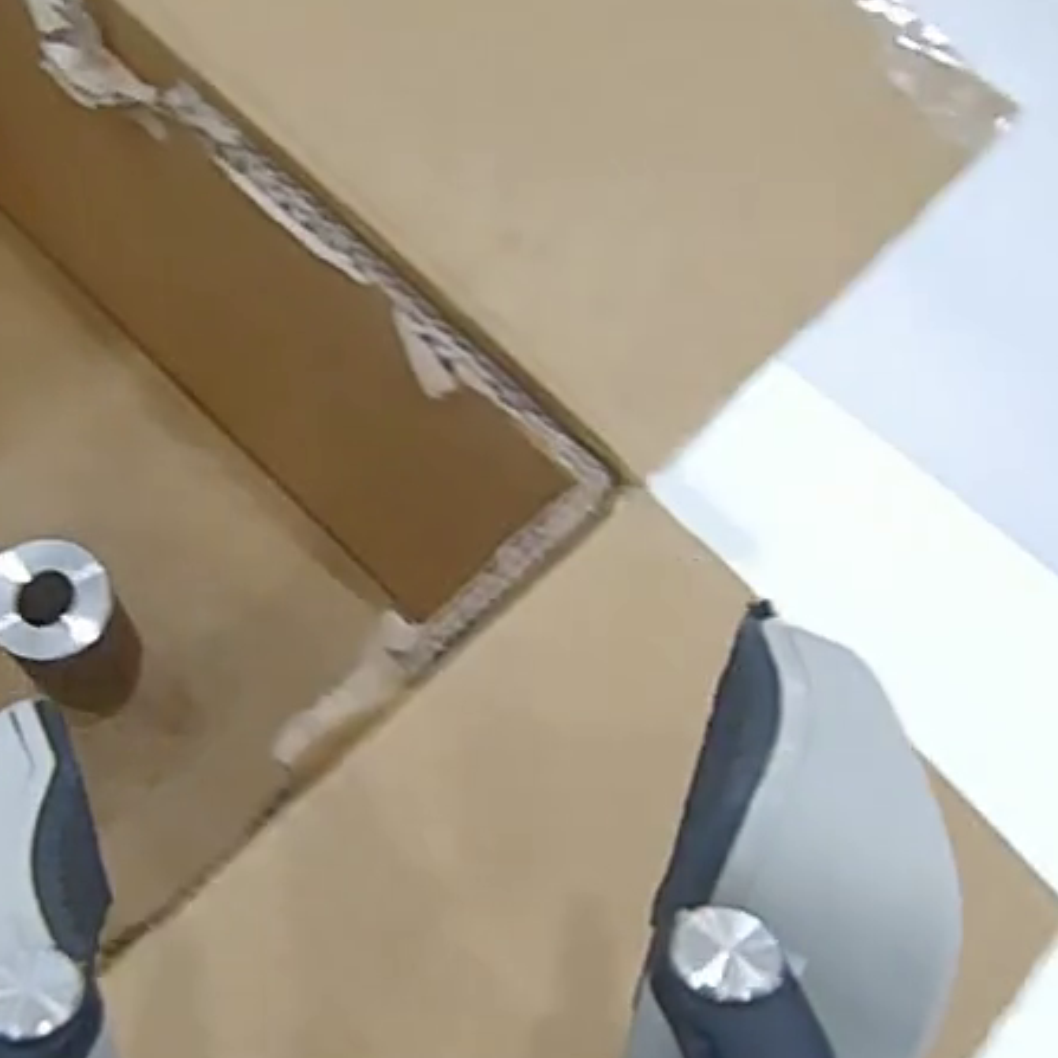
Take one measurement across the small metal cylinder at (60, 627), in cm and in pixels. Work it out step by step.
True span ≈ 3.7 cm
Opposite edges: (20, 668), (110, 578)
Apparent span = √((110 - 20)² + (668 - 578)²) = 127 px
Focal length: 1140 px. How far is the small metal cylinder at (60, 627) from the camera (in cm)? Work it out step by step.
Distance = focal length × true span / apparent span = 1140 × 3.7 / 127 = 33.2 cm
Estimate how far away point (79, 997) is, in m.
0.091
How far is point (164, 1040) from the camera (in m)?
0.201
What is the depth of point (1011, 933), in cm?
20.9
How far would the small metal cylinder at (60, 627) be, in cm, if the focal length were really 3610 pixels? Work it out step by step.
Distance = focal length × true span / apparent span = 3610 × 3.7 / 127 = 105.2 cm
